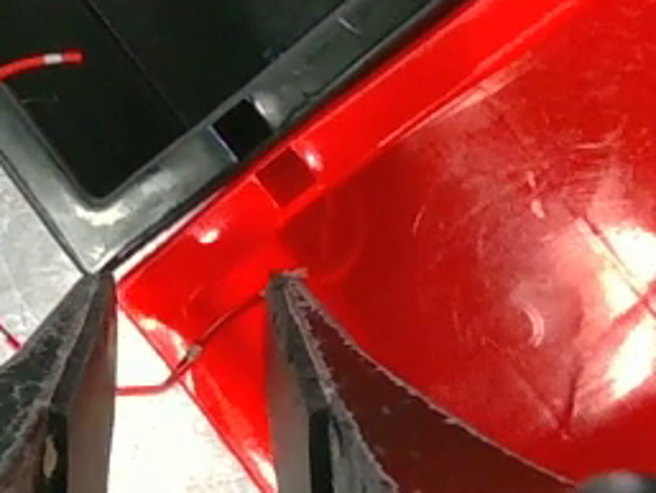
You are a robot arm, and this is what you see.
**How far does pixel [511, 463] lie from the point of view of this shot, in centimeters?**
8.6 centimetres

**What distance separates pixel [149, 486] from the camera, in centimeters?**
24.5 centimetres

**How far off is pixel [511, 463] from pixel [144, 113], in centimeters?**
14.3 centimetres

